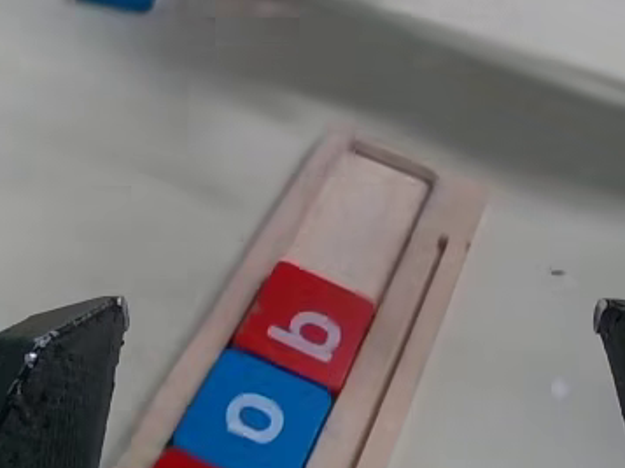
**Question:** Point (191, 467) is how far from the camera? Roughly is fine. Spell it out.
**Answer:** Sixteen centimetres.

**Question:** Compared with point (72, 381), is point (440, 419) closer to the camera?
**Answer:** No.

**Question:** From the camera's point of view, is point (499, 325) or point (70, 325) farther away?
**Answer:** Point (499, 325).

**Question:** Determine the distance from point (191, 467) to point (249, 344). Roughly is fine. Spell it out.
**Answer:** Four centimetres.

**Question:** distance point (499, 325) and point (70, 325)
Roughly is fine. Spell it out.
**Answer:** Fifteen centimetres.

